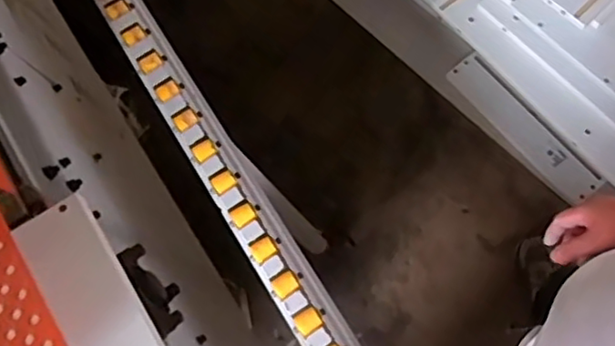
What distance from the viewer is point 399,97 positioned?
1.98 m

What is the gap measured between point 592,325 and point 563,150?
876 mm

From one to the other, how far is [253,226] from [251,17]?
1.38 m

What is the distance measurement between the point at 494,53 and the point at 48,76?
2.716ft

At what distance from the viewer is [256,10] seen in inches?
78.04

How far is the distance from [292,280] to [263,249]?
0.165 ft

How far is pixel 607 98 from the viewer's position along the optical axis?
38.18 inches

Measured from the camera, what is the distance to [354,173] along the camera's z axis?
162.5 centimetres

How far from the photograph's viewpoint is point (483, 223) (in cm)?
153.8

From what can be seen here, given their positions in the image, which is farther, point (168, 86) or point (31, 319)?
point (168, 86)

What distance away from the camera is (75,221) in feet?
2.42

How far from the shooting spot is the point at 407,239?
5.198 ft

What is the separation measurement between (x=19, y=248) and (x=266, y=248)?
0.815 ft

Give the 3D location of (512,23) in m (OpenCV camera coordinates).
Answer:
(0.392, -0.287, 1.075)

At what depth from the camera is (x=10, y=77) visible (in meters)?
1.00

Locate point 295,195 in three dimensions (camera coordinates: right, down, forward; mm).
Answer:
(-19, 58, 1577)

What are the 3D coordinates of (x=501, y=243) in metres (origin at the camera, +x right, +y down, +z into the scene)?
(0.518, 0.188, 1.506)

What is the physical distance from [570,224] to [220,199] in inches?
17.30

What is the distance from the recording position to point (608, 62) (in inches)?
37.82
